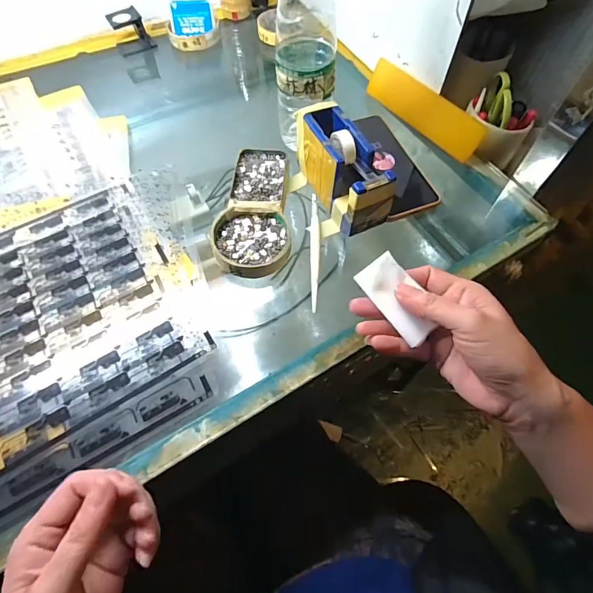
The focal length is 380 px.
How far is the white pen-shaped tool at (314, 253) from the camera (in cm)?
40.2
